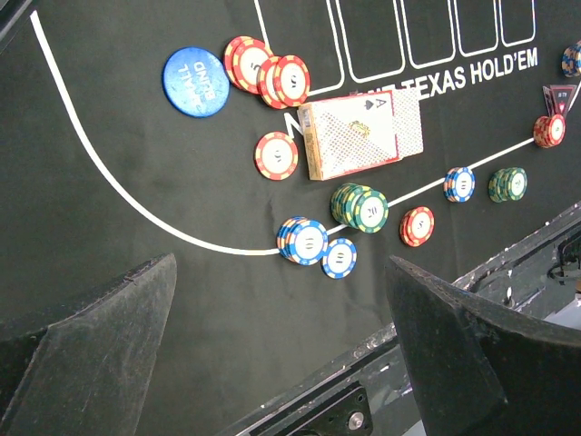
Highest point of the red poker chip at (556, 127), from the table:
0.021 m
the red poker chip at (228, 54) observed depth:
0.265 m
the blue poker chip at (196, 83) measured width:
0.048 m
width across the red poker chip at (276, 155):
0.039 m
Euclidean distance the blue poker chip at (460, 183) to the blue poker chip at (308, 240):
0.213 m
